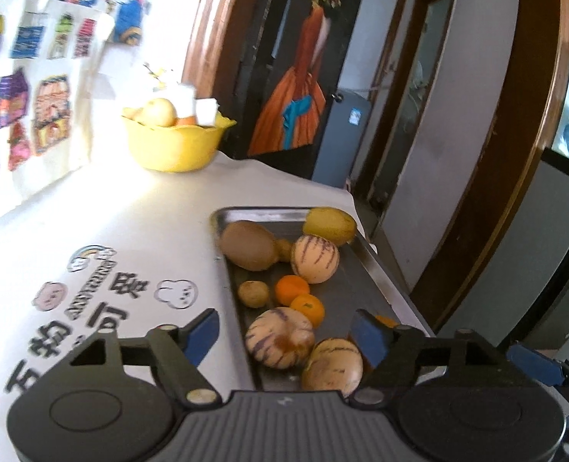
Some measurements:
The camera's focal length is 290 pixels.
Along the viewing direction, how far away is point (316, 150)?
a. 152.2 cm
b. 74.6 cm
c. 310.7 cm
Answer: a
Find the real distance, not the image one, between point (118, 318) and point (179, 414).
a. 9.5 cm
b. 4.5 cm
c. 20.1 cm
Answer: c
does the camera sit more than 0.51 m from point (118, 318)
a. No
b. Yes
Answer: a
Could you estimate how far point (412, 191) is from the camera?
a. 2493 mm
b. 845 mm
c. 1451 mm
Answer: c
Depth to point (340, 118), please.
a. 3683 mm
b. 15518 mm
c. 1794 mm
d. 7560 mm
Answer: c
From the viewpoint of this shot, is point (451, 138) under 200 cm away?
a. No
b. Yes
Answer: b
